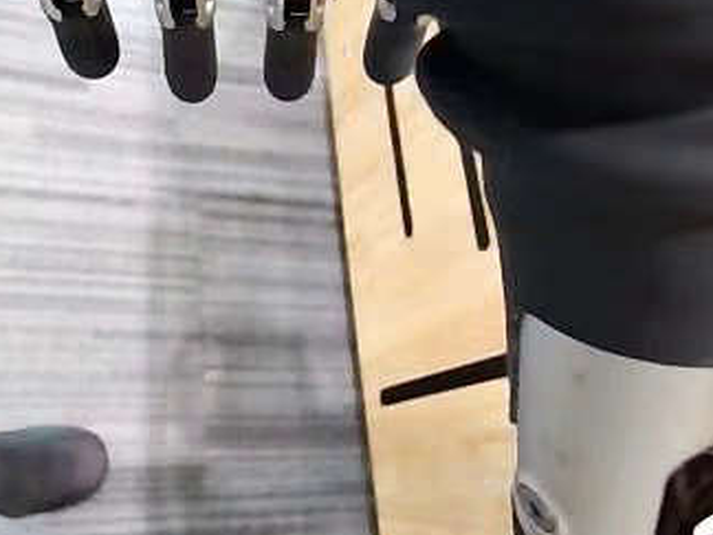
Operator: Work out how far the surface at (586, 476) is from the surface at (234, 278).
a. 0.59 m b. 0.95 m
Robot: a.
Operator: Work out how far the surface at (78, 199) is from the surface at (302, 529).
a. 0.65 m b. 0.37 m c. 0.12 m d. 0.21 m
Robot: b.
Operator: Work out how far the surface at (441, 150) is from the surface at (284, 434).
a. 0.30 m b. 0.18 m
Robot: a.
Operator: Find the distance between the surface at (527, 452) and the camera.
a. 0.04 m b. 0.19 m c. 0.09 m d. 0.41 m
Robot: c.
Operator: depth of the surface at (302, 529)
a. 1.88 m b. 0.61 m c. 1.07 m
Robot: b.
